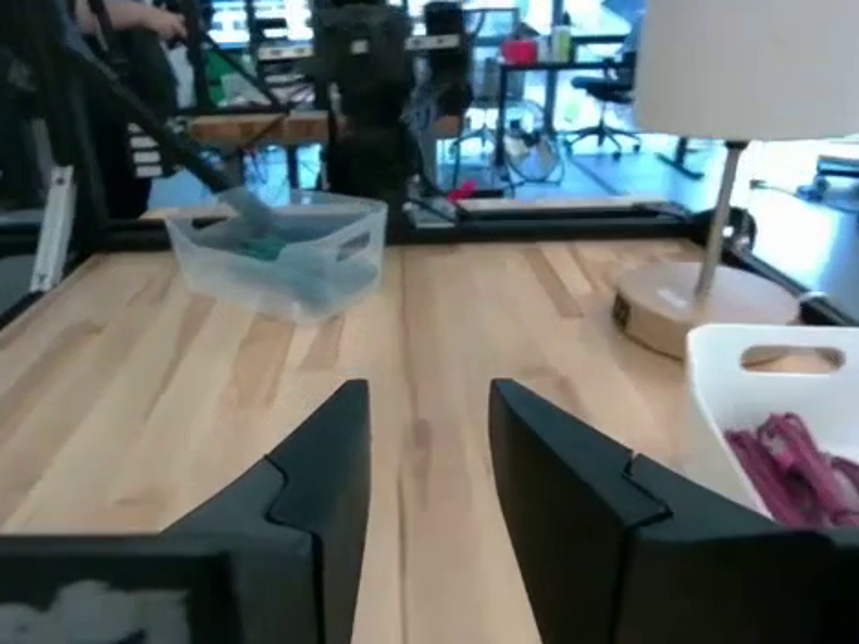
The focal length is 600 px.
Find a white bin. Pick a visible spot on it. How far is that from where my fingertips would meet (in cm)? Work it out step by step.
Where the fingertips would meet: pixel (441, 414), depth ≈ 10.9 cm
White bin: pixel (305, 283), depth ≈ 53.6 cm
Forward = object depth − fingertip depth = 53.6 − 10.9 = 42.7 cm
Right of the fingertips ≈ -8.0 cm
Down from the fingertips ≈ -4.5 cm
Distance = √(forward² + right² + down²) = √(42.7² + (-8.0)² + (-4.5)²) = 43.7 cm
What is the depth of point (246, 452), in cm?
38.8
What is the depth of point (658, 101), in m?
0.432
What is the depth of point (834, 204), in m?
3.465
